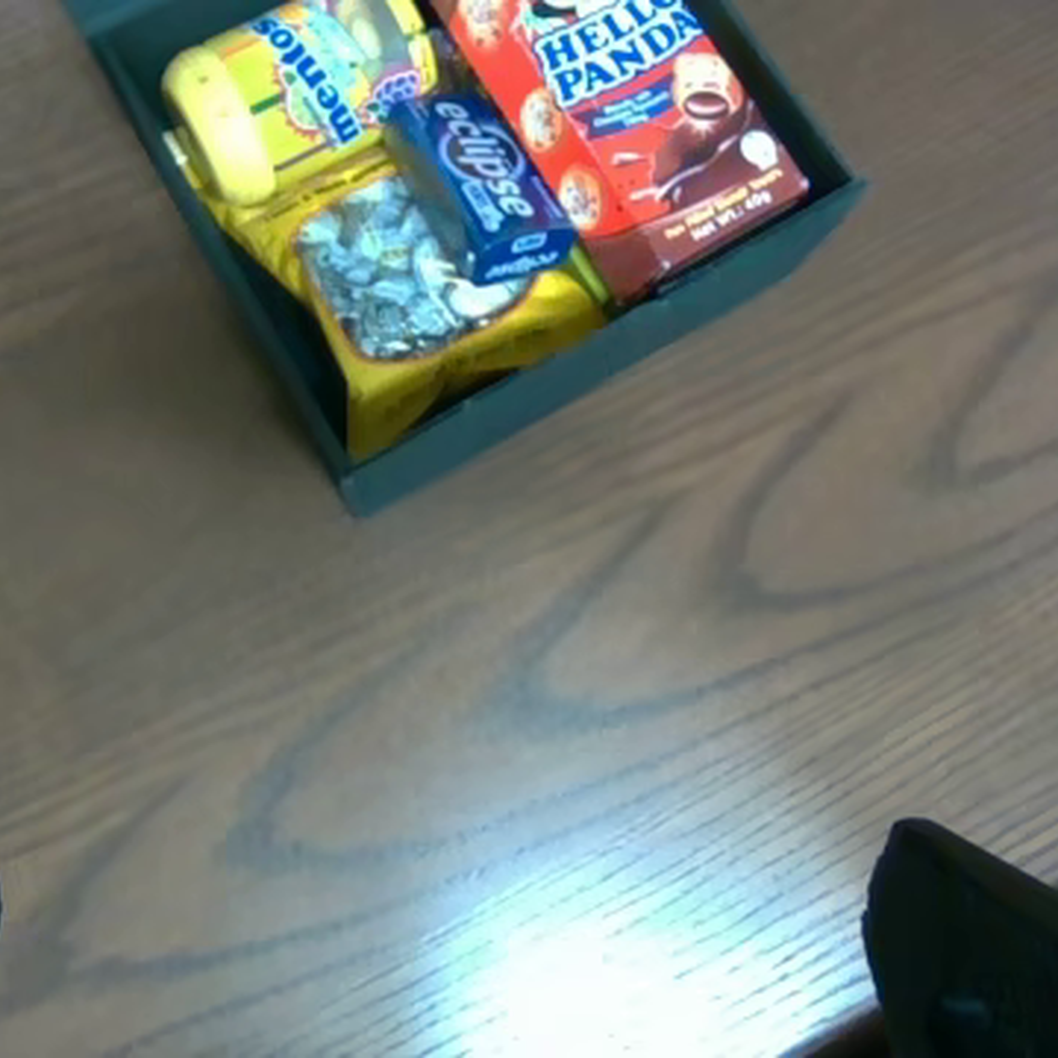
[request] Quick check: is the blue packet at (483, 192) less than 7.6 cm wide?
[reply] yes
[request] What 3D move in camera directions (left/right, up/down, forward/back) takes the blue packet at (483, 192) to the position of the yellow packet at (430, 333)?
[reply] left: 1.8 cm / down: 4.7 cm / forward: 1.2 cm
